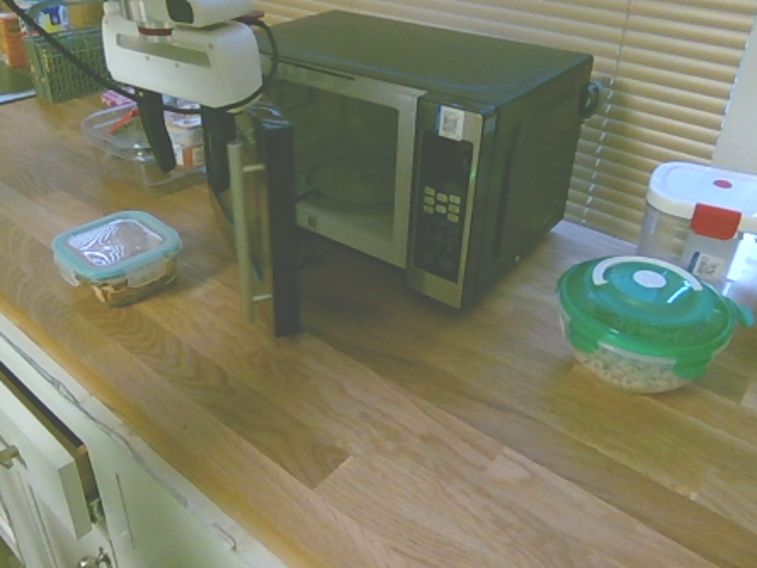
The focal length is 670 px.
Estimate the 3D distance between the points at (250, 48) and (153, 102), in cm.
15.4
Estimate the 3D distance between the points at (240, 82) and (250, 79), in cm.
1.3
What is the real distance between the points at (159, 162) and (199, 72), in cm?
15.4
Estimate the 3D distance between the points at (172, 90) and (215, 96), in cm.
6.2
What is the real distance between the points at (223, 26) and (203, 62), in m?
0.04
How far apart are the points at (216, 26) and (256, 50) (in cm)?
4.1
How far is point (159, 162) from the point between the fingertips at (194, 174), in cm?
4.6
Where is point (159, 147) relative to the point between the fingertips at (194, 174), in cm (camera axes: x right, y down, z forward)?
-3.9, -3.0, 0.2
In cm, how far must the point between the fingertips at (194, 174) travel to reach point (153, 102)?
8.5
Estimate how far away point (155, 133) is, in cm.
71.3
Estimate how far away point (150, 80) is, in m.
0.67
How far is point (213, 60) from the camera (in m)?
0.59
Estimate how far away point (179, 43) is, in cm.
61.7
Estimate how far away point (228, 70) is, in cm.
58.5
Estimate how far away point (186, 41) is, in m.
0.60
